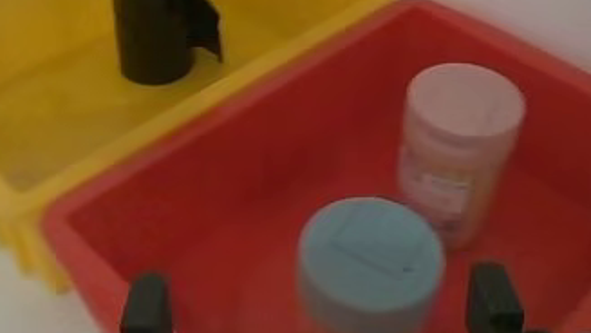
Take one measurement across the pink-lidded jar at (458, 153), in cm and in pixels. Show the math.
Physical size: about 4.4 cm
Endpoints: (404, 136), (501, 168)
Size in the image = sqrt((501 - 404)^2 + (168 - 136)^2) = 102 px
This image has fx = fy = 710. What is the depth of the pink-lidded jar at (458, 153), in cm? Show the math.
Depth = focal length * physical size / size in the image = 710 * 4.4 / 102 = 30.6 cm
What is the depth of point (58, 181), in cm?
28.1
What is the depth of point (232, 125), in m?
0.318
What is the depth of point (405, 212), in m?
0.254
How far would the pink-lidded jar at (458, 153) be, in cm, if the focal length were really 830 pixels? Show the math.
Depth = focal length * physical size / size in the image = 830 * 4.4 / 102 = 35.8 cm
